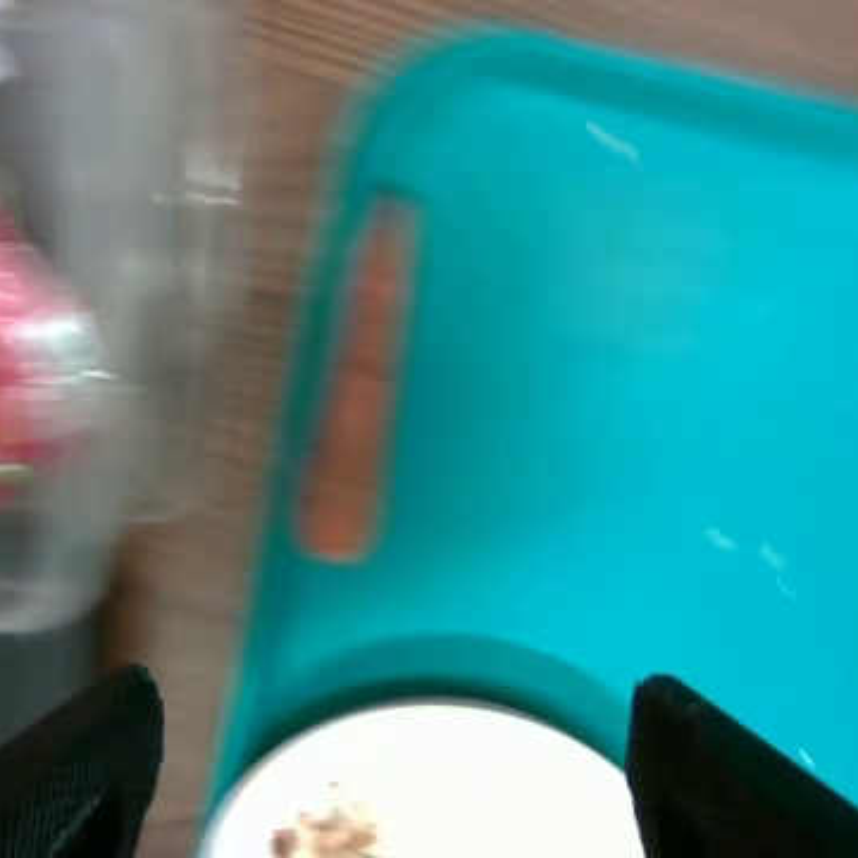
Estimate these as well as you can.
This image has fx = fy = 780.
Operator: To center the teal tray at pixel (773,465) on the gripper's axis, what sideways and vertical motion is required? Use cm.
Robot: 13.3 cm to the right; 5.9 cm down
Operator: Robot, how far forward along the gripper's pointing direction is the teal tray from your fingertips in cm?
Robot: 17.0 cm
